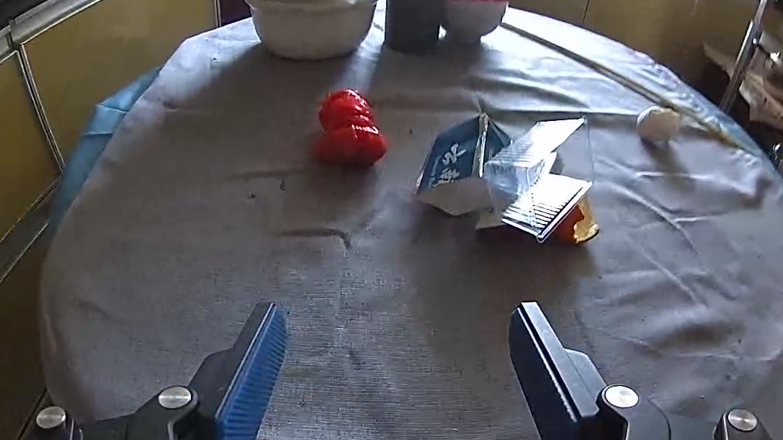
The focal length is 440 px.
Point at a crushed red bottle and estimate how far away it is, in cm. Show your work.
Pixel: (350, 129)
Edge pixels: (347, 167), (357, 91)
Size in the image = sqrt((357 - 347)^2 + (167 - 91)^2) = 77 px
Physical size ≈ 6.8 cm
Distance from the camera = focal length * physical size / size in the image = 440 * 6.8 / 77 = 38.9 cm
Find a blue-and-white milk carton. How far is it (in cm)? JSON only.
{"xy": [460, 165], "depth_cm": 32.7}
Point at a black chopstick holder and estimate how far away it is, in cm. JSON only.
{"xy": [413, 10], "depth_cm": 53.5}
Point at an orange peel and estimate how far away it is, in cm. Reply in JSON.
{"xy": [579, 226], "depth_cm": 32.6}
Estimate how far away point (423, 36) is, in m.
0.559
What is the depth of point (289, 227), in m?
0.322
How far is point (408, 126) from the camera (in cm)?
43.3
